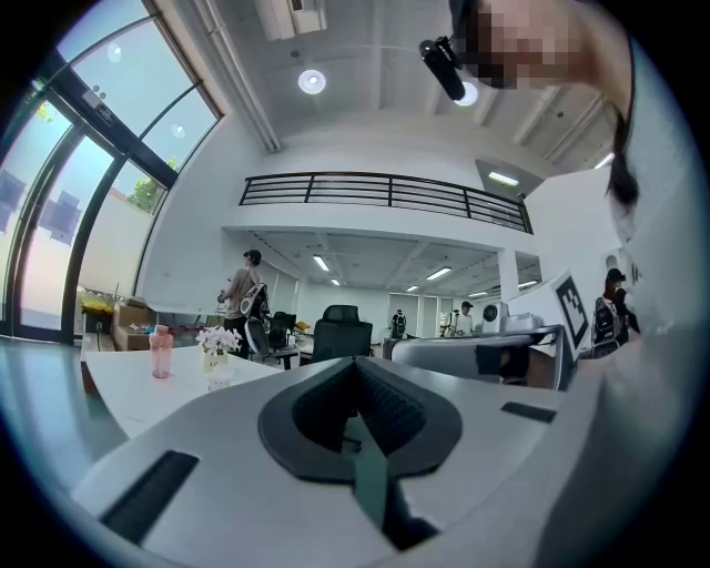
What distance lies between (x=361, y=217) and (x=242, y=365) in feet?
7.722

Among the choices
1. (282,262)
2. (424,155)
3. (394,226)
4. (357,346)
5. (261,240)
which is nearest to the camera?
(357,346)

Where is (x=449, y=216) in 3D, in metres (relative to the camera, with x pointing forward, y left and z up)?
(2.383, -1.563, 1.010)

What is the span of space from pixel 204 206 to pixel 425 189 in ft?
12.996

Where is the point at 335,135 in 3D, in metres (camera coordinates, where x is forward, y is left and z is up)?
(3.039, 0.382, 3.203)

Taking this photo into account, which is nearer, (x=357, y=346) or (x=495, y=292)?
(x=357, y=346)

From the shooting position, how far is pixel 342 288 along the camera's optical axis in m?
5.437

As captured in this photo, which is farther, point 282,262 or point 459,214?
point 282,262

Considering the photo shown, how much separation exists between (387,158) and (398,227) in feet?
6.099

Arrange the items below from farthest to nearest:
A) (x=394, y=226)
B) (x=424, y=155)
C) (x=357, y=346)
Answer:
1. (x=424, y=155)
2. (x=394, y=226)
3. (x=357, y=346)

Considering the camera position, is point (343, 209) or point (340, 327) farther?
point (343, 209)

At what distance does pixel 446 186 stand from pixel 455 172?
0.666 m

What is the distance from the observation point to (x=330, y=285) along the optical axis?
18.013ft

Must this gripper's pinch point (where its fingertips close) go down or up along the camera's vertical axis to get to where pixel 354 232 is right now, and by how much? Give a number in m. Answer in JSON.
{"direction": "up", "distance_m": 0.798}

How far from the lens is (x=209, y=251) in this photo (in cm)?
244.3

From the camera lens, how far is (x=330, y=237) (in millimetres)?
3371

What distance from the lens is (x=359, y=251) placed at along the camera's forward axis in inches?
151.32

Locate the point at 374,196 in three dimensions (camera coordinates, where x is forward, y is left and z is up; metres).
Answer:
(2.758, -0.381, 1.457)

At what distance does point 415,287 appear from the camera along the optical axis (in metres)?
5.101

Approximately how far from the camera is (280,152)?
325.6 cm

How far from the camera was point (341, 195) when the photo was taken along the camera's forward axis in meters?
2.781

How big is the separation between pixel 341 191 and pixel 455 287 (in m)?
4.625

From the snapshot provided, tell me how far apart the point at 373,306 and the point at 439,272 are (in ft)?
7.740

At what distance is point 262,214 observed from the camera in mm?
2634

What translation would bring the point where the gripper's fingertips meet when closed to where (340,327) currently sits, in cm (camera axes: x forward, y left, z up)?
(126.3, 11.6, -35.5)

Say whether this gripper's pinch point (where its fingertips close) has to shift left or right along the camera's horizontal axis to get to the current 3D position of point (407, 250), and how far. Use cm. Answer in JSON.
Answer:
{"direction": "right", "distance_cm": 117.0}

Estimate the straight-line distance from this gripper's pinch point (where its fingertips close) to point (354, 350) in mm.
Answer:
1260
